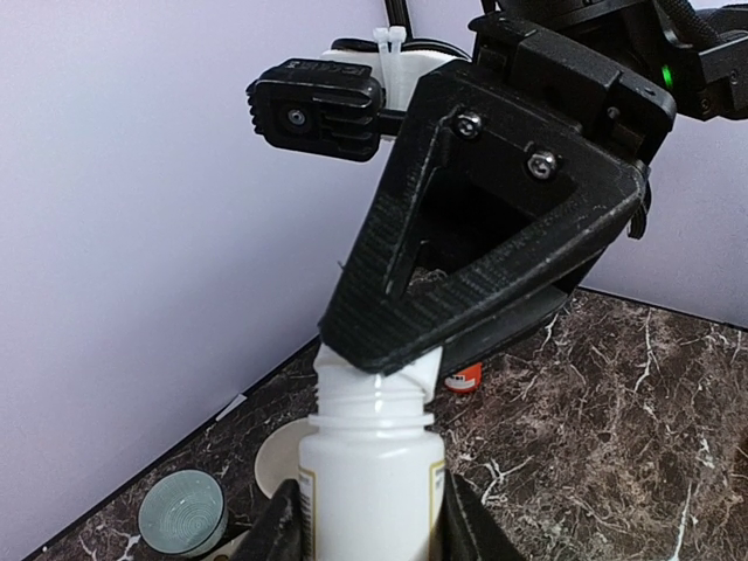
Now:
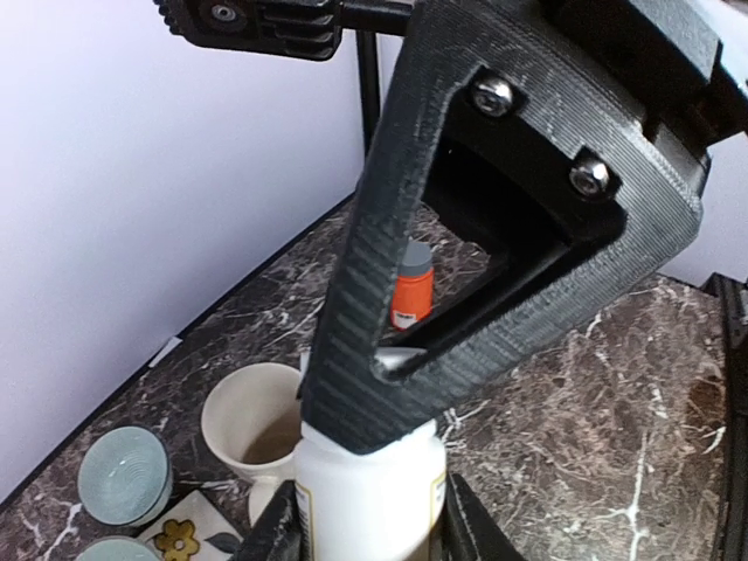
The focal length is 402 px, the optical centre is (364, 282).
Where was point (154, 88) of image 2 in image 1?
[220, 168]
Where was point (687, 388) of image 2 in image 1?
[738, 436]
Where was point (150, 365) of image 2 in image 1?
[216, 418]
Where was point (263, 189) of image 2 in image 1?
[325, 260]
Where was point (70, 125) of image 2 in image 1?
[145, 201]
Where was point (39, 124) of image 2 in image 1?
[116, 199]
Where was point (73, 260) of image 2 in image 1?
[147, 320]
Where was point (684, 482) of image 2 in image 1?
[729, 532]
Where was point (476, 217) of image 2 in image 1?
moved
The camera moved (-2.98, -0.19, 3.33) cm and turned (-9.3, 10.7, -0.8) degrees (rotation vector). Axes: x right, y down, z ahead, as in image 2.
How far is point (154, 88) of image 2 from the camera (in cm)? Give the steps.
In image 1: (220, 168)
Lens distortion: too large to triangulate
Depth by eye ≈ 40.0 cm
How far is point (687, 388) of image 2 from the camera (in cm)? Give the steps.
In image 1: (738, 436)
Lens distortion: too large to triangulate
Depth by eye ≈ 38.6 cm
